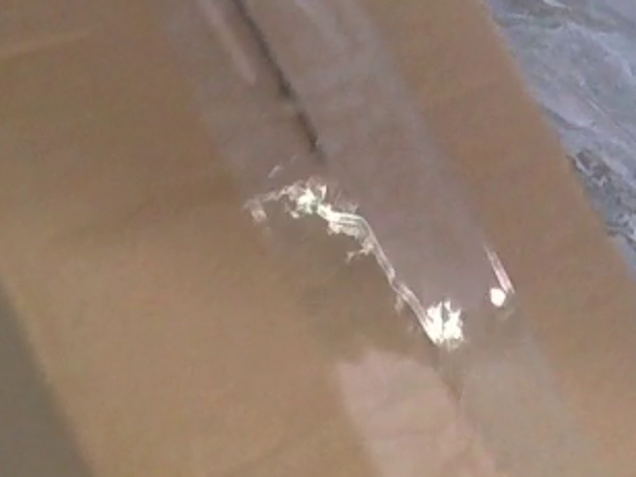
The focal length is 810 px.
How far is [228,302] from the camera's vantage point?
14.0 cm

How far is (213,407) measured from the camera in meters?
0.132

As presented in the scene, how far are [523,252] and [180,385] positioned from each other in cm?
8.5

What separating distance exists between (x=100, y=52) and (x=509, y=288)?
0.095 meters

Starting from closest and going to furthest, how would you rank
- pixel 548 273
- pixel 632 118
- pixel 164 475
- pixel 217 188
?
1. pixel 164 475
2. pixel 217 188
3. pixel 548 273
4. pixel 632 118

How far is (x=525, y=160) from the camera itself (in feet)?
0.617

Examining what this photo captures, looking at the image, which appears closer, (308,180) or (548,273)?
(308,180)

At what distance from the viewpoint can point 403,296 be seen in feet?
0.523

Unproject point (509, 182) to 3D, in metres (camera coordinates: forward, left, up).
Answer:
(0.183, -0.042, 0.012)

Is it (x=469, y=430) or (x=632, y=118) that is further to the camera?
(x=632, y=118)

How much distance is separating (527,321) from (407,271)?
31 mm

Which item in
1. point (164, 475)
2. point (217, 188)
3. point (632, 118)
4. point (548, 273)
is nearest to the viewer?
point (164, 475)

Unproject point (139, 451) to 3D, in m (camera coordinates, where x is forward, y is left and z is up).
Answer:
(0.125, 0.028, -0.033)

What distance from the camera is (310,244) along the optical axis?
5.99 inches

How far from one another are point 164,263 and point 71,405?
2.8cm

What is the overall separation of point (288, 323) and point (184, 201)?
28 mm

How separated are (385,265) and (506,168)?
0.044 m

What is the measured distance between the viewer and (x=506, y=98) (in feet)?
0.629

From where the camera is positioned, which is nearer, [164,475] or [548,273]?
[164,475]

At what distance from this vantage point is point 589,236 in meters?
0.190

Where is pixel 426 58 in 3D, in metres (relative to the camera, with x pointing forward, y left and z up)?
(0.183, -0.024, 0.040)

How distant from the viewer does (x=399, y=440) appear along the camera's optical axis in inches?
5.84

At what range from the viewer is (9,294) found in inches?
4.91
